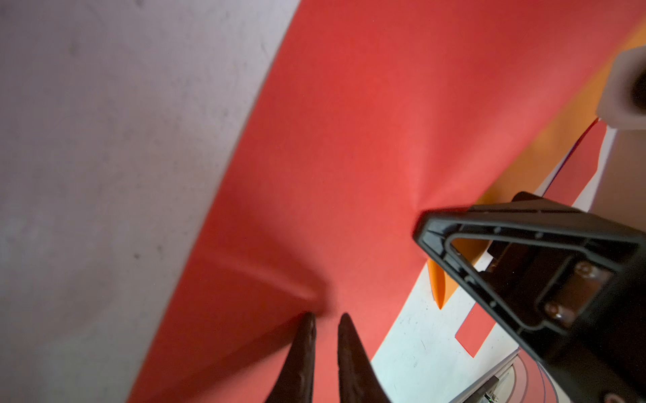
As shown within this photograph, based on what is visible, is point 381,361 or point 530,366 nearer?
point 381,361

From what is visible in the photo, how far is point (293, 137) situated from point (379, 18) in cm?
3.9

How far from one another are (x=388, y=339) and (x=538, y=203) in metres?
0.113

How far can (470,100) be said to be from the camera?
0.094 metres

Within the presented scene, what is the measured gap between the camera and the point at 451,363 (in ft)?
0.806

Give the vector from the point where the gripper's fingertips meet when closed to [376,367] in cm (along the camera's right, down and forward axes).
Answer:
(3.4, 5.3, 5.1)

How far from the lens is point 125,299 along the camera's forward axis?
0.185 ft

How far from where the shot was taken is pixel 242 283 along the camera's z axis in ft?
0.242

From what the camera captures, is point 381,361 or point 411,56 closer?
point 411,56

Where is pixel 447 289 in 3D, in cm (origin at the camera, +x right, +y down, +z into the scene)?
(8.7, 6.0, 15.8)

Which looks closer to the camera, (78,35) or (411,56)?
(78,35)

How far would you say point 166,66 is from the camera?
47 millimetres

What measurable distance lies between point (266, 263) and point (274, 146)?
37 millimetres

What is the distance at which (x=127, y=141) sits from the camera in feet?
0.155

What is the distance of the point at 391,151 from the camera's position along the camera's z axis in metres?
0.084

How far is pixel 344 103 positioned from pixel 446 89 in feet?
0.147

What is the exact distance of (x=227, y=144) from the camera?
0.058 m

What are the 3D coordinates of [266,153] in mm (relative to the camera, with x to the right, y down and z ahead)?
(-16, -12, 64)

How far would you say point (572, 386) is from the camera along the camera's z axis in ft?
0.330

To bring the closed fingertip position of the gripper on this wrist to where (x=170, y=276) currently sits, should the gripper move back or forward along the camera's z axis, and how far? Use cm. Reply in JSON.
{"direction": "back", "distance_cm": 3.5}

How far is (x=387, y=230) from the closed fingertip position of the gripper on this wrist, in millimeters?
48

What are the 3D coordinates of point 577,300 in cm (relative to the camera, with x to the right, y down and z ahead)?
(11.6, 4.4, 10.3)

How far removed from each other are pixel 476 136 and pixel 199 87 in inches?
4.61

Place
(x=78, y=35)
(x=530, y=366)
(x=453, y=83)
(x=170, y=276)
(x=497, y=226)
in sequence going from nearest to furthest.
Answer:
(x=78, y=35)
(x=170, y=276)
(x=453, y=83)
(x=497, y=226)
(x=530, y=366)

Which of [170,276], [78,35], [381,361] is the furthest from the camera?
[381,361]

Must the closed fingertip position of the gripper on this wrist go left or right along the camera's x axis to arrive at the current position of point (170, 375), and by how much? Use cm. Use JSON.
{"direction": "left", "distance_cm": 4.7}

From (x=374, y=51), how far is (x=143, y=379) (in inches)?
4.43
